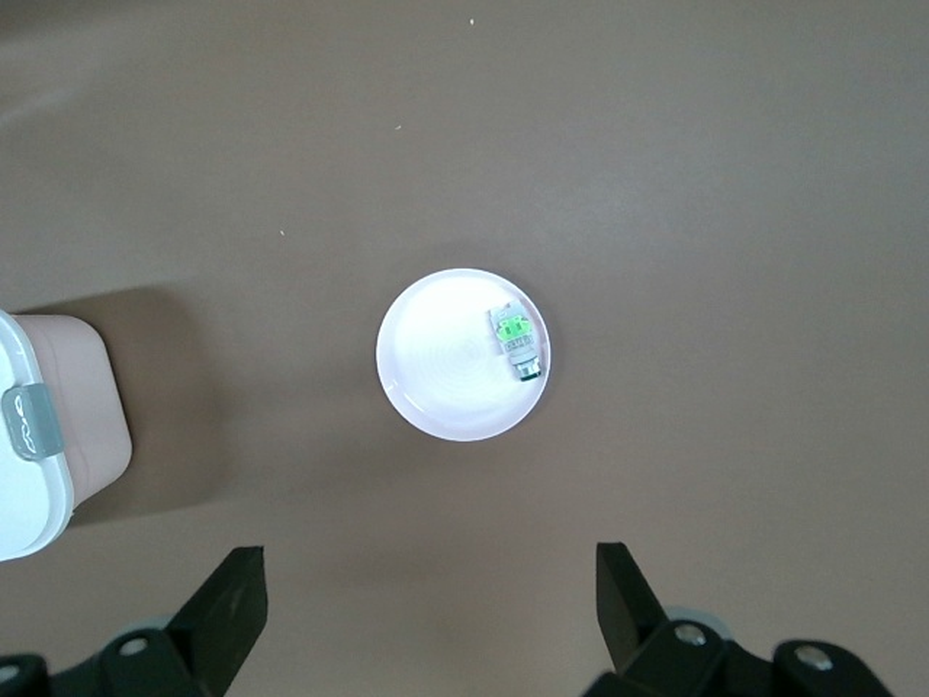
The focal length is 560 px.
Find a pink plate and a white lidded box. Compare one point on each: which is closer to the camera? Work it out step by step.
Pink plate: at (436, 362), depth ≈ 60.8 cm
White lidded box: at (29, 481), depth ≈ 48.9 cm
Compare the depths: 48.9 < 60.8
Answer: white lidded box
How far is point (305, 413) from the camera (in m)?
0.630
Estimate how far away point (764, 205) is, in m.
0.575
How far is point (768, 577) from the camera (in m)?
0.625
